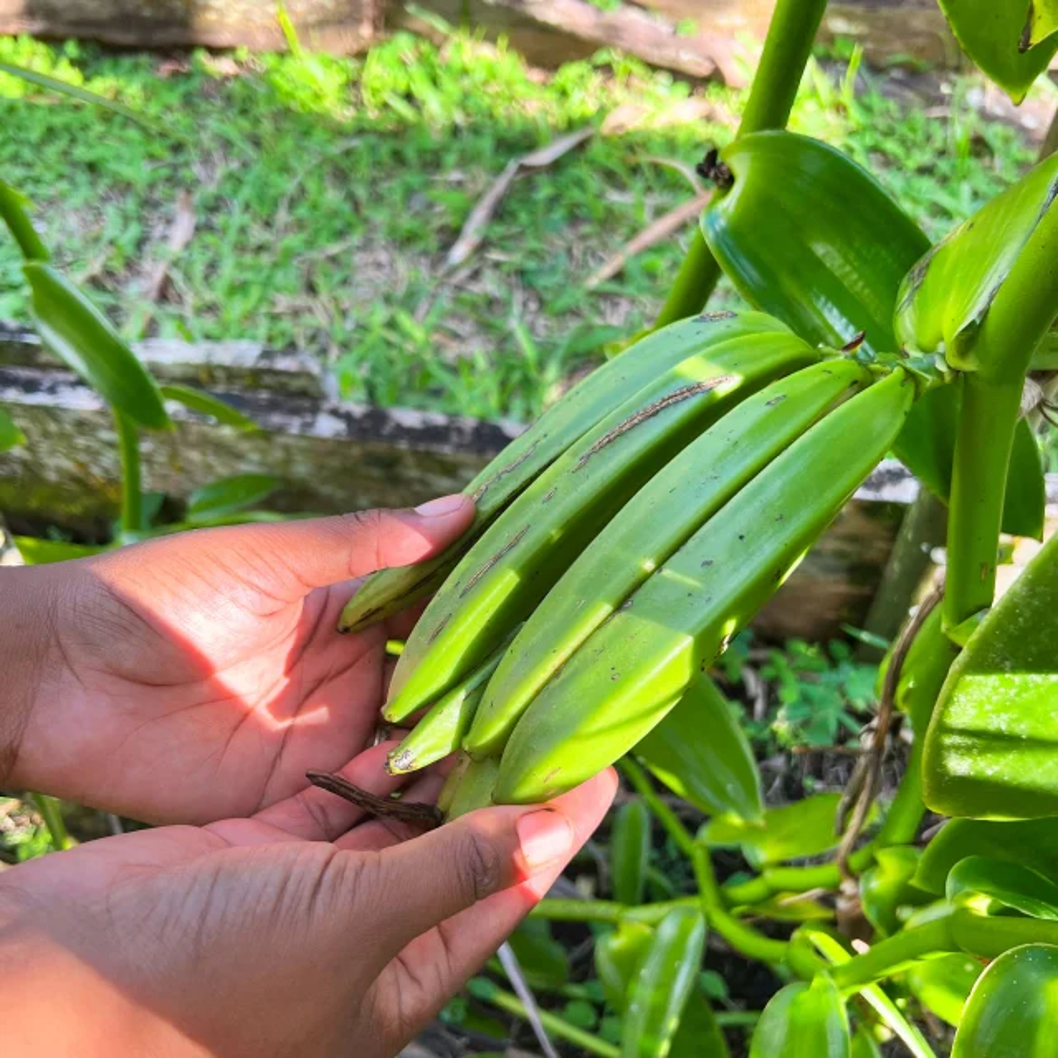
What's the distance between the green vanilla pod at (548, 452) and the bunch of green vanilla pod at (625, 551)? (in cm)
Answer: about 4 cm
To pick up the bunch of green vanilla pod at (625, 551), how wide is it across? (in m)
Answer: about 0.07 m
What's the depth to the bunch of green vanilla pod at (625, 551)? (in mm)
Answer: about 320 mm
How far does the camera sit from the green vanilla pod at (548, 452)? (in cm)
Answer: about 35 cm
